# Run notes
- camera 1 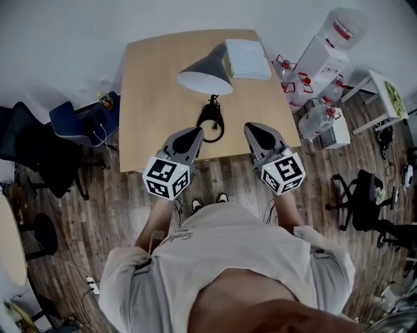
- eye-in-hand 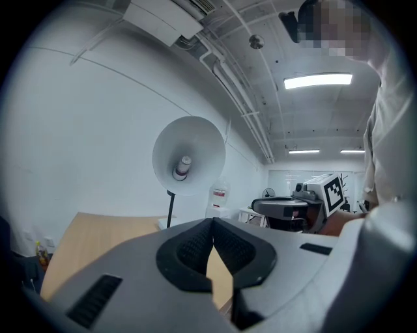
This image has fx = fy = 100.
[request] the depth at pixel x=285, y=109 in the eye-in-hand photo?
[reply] It's about 2.43 m away.
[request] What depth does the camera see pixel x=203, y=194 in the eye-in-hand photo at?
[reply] 1.55 m, roughly.
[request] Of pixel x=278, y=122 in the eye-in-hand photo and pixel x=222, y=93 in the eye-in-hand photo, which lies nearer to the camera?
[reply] Pixel x=222, y=93 in the eye-in-hand photo is nearer.
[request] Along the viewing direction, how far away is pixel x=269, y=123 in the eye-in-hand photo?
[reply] I'd say 3.26 m.
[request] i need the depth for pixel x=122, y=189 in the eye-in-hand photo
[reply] The depth is 0.72 m.
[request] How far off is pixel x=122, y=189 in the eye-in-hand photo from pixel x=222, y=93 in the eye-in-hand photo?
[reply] Roughly 2.54 m in a straight line.
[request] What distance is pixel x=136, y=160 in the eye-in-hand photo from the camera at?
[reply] The depth is 0.84 m.
